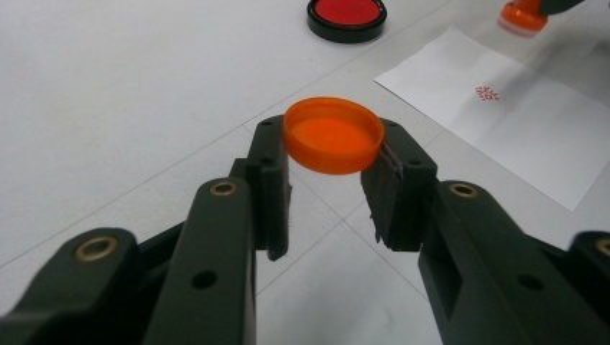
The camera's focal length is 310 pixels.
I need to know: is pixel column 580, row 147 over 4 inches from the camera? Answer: yes
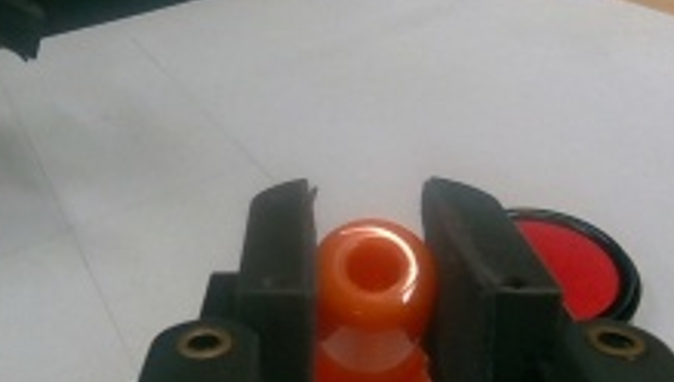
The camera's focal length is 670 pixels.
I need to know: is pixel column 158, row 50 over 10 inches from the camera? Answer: yes
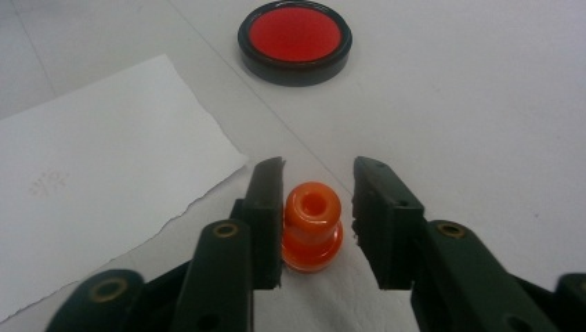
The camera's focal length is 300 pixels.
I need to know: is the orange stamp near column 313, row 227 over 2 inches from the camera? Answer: yes
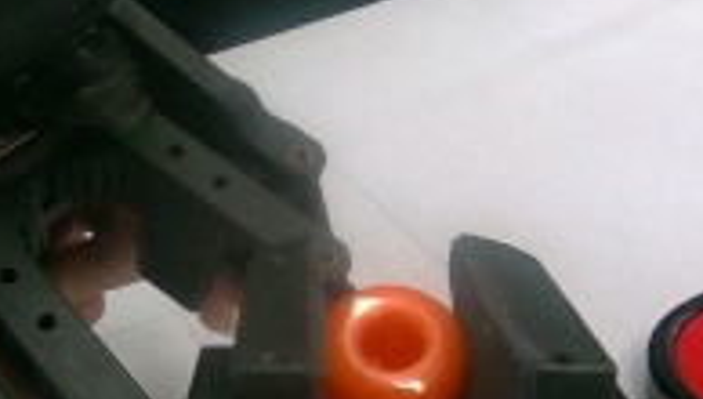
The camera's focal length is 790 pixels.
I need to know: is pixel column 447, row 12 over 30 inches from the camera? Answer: no
